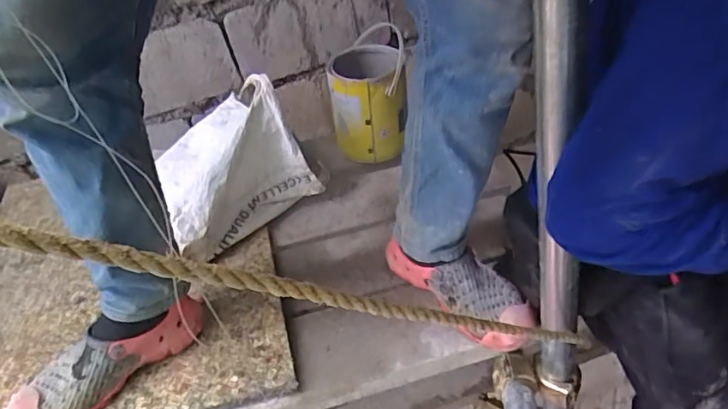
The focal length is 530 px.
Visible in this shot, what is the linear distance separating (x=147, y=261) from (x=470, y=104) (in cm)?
44.5

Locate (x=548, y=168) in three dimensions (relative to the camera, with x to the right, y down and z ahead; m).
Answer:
(0.191, -0.038, 0.547)

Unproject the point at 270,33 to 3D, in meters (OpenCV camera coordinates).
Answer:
(-0.221, -0.403, 1.246)

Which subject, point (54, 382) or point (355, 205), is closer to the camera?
point (54, 382)

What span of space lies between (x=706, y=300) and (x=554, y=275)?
195 millimetres

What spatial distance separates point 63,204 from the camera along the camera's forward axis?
61.5 centimetres

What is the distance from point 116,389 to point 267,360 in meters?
0.212

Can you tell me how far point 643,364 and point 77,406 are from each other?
0.755 metres

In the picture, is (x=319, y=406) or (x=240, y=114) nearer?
(x=319, y=406)

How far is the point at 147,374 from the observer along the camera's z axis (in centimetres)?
76.6

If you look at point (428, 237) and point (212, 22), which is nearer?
point (428, 237)

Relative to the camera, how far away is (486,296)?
2.574 ft

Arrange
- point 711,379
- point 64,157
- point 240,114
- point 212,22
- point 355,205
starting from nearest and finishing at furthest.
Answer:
1. point 64,157
2. point 711,379
3. point 240,114
4. point 355,205
5. point 212,22

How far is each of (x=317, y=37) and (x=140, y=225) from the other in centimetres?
77.2

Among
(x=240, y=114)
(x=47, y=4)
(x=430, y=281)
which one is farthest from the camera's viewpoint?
(x=240, y=114)

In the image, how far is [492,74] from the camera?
0.605 m

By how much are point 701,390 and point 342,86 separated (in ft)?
2.513

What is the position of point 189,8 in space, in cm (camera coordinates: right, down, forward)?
(-38.3, -43.2, 116.1)

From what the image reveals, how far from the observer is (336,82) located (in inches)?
41.47

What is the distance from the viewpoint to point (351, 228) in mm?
1005

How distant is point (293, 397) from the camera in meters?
0.739

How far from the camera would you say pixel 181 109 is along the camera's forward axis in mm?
1295

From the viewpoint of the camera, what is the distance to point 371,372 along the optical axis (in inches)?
30.17
